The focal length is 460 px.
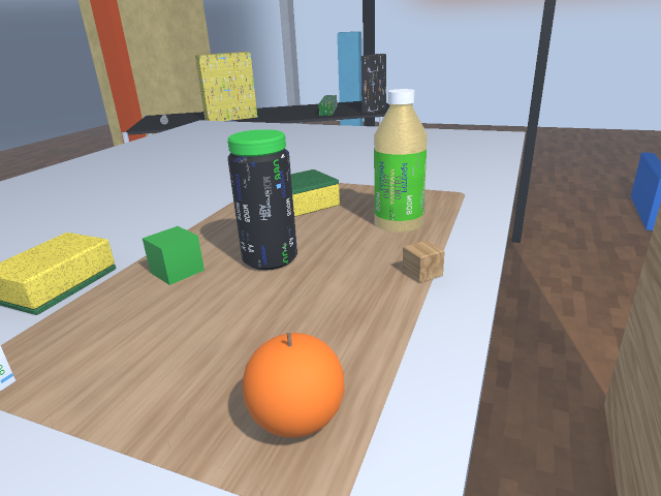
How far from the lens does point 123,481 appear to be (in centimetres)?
27.3

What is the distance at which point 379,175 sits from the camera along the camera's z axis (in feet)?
1.837

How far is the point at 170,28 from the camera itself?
234.1 centimetres

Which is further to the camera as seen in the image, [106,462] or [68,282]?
[68,282]

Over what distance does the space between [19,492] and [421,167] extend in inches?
18.46

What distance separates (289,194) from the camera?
0.481m

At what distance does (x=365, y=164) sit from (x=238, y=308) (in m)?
0.497

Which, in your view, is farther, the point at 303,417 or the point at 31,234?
the point at 31,234

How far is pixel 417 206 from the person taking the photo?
0.569 metres

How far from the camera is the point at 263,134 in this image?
0.463 m

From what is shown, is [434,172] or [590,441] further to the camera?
[590,441]

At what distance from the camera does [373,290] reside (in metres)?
0.453

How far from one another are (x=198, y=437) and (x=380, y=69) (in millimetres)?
1410

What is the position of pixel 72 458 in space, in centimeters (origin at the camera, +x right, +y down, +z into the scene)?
(-16.1, 13.1, 28.9)

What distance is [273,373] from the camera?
0.270m

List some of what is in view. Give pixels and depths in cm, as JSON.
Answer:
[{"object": "block", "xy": [174, 254], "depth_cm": 47.5}, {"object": "jar", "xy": [262, 197], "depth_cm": 46.0}, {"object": "bottle", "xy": [400, 165], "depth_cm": 54.0}, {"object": "sponge", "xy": [53, 272], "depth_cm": 44.9}]

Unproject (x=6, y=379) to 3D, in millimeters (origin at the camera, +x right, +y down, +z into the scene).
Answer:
(-244, 99, 349)
